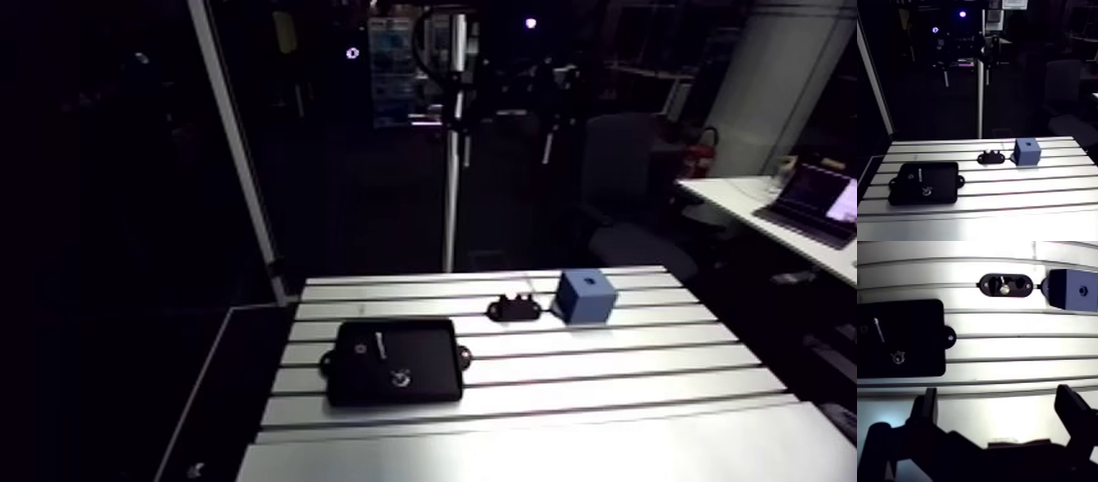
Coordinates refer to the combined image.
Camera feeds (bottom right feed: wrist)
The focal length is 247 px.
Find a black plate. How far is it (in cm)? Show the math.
Pixel: (893, 338)
Opposite edges: (895, 300), (897, 377)
Size in the image = √((897 − 895)² + (377 − 300)²) = 77 px
Actual size ≈ 15.2 cm
Distance from the camera = focal length × actual size / size in the image = 247 × 15.2 / 77 = 48.8 cm
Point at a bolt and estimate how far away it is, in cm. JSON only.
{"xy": [1003, 286], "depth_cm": 43.5}
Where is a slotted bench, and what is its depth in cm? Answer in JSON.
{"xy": [1004, 363], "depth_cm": 50.2}
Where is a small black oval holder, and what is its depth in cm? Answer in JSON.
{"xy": [988, 286], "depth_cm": 43.7}
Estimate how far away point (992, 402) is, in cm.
51.7
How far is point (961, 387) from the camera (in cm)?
51.6
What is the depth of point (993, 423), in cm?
53.5
